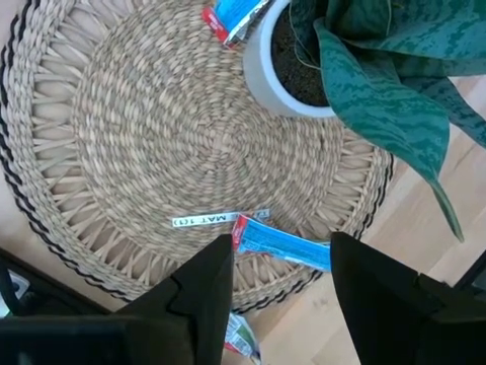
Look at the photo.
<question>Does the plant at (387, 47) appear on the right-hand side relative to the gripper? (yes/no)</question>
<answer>yes</answer>
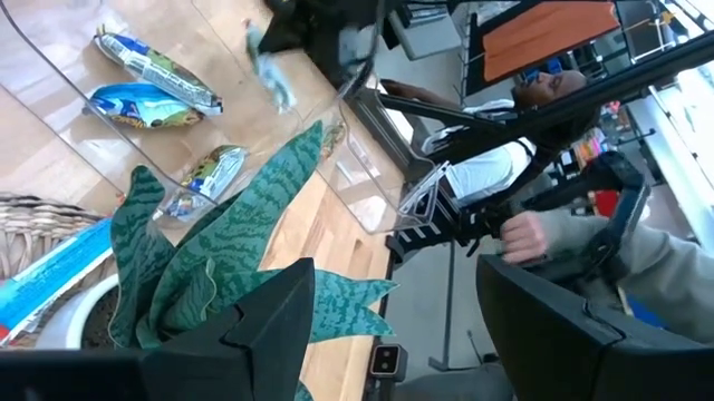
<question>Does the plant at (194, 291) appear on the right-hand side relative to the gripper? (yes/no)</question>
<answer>no</answer>
